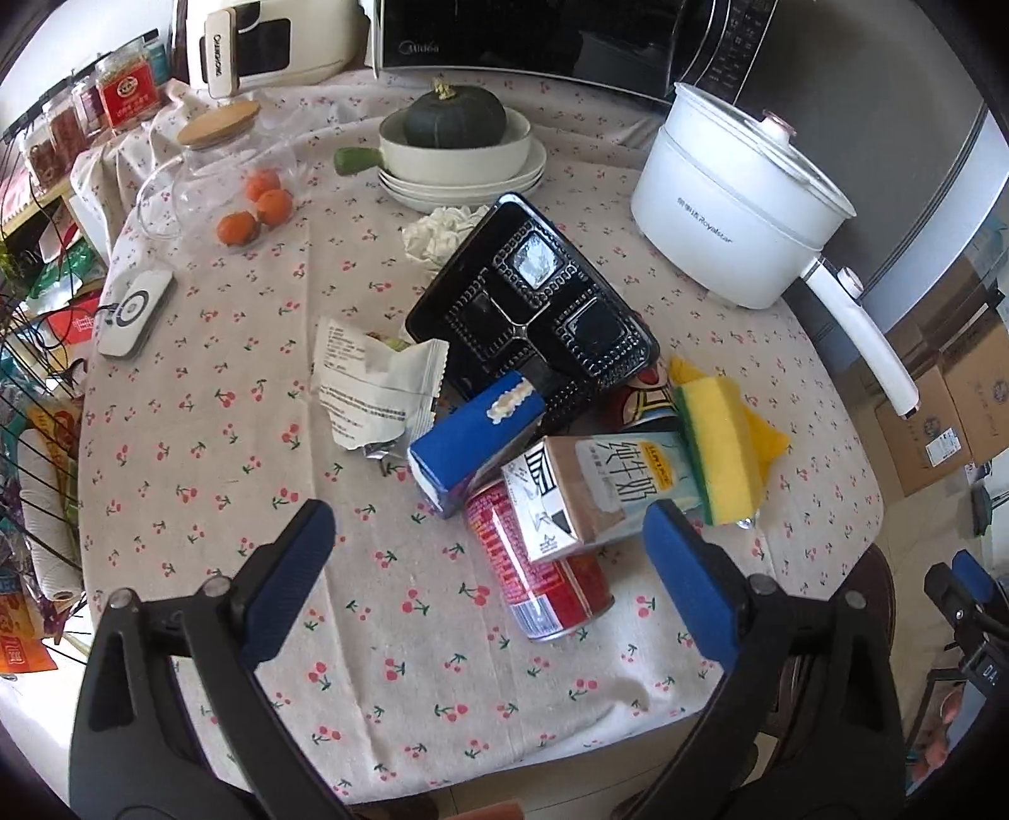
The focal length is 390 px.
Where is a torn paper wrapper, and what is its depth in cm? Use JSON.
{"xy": [379, 394], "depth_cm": 21.1}
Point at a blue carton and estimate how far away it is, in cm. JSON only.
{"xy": [489, 431], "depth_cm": 15.2}
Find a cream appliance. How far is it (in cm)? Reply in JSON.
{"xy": [733, 206], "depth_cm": 26.1}
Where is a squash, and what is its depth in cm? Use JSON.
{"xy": [464, 115], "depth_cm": 27.9}
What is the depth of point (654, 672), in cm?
17.0
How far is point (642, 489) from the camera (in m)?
0.166
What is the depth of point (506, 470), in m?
0.172
